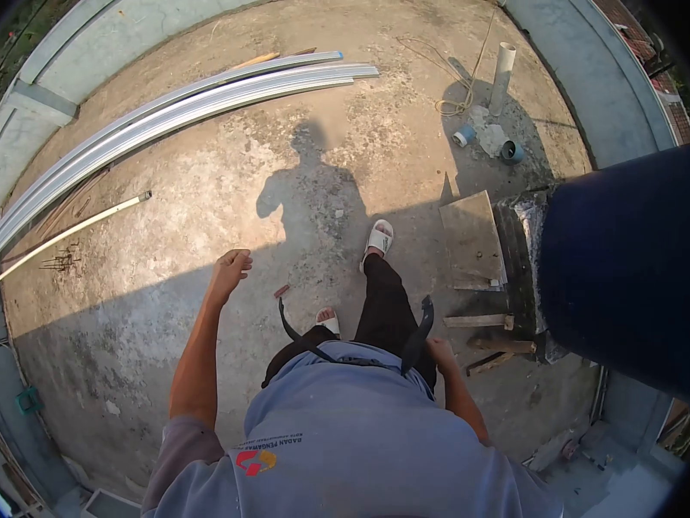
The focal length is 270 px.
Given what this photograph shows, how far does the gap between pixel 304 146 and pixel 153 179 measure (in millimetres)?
978

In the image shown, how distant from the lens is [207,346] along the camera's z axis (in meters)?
0.411

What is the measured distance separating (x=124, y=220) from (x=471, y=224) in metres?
1.992

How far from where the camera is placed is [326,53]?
52.62 inches

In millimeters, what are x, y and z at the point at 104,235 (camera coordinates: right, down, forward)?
(-1635, -186, 1250)

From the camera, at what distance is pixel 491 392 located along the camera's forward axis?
51.28 inches

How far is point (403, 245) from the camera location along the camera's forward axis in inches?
52.05

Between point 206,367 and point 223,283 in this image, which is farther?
point 223,283

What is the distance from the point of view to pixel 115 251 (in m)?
1.250

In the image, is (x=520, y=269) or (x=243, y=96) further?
(x=243, y=96)

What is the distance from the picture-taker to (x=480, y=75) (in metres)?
1.311

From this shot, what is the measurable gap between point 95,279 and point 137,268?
0.485 metres

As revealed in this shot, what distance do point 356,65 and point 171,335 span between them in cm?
193.3

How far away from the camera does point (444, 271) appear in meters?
1.322

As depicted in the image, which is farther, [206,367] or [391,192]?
[391,192]

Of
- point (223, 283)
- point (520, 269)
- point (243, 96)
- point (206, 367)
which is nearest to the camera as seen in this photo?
point (206, 367)

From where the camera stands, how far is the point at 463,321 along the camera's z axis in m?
1.201

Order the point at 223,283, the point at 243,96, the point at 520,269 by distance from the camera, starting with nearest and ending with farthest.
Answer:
the point at 223,283
the point at 520,269
the point at 243,96

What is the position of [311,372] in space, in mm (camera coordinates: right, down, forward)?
(-51, 178, 386)

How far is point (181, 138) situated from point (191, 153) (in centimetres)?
15.5

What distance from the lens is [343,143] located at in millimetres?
1316

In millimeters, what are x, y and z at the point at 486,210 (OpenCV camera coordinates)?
(608, -212, 1011)

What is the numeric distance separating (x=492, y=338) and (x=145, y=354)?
81.46 inches
